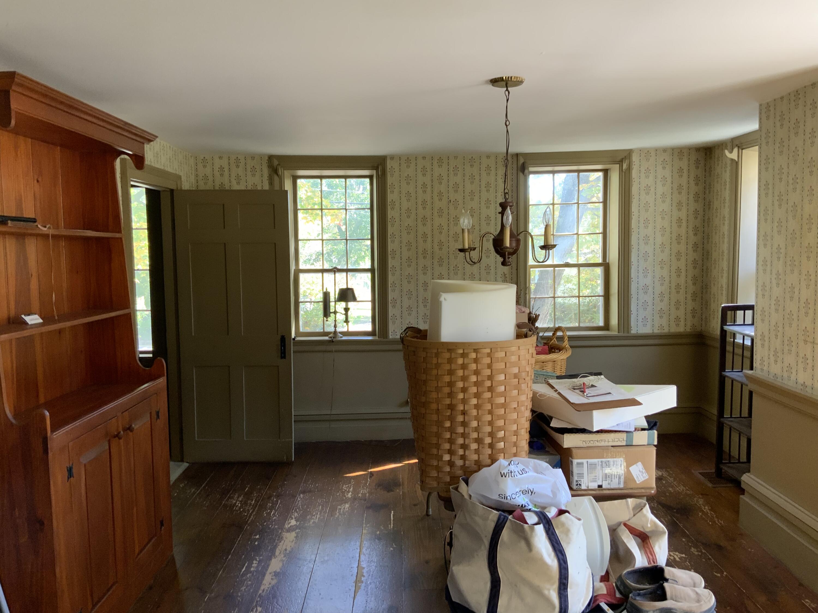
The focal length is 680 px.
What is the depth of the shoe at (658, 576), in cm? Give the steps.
Opposite edges: (615, 586), (699, 574)
Real size parallel to the image plane ≈ 27.5 cm
Apparent size = √((699 − 615)² + (586 − 574)²) = 85 px
Distance from the camera = focal length × real size / apparent size = 680 × 27.5 / 85 = 220.0 cm
